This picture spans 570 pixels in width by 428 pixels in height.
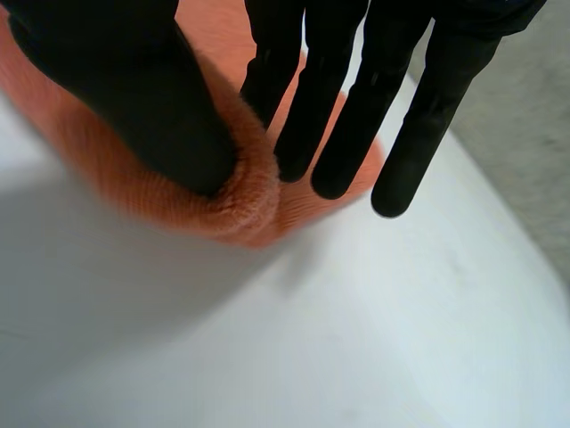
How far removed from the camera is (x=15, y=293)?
0.331 ft

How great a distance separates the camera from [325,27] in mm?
118

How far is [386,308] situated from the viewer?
21.7 cm

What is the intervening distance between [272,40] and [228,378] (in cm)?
12.4

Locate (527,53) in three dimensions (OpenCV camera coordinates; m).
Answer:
(0.386, -0.248, 0.545)

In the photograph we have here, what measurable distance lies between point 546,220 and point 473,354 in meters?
0.47

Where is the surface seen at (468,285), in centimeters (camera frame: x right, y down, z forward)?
(16.8, 6.7, 31.4)

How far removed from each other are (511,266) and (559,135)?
10.64 inches

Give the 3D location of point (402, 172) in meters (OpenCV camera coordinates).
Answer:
(0.041, -0.013, 0.119)

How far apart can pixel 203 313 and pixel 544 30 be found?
0.66 metres

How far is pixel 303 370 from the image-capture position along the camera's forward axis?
0.504 ft

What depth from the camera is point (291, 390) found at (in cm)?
14.4

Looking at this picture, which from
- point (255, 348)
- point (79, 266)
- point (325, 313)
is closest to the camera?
point (79, 266)

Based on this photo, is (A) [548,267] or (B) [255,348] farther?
(A) [548,267]

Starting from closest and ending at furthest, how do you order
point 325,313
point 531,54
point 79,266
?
1. point 79,266
2. point 325,313
3. point 531,54

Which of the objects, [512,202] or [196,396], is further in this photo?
[512,202]

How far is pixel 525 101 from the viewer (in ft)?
1.85

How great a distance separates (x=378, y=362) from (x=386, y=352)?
1.1 centimetres

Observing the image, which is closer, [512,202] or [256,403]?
[256,403]

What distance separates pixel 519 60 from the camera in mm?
553

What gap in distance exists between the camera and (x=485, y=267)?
0.37 metres

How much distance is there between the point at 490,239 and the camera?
43.6 centimetres
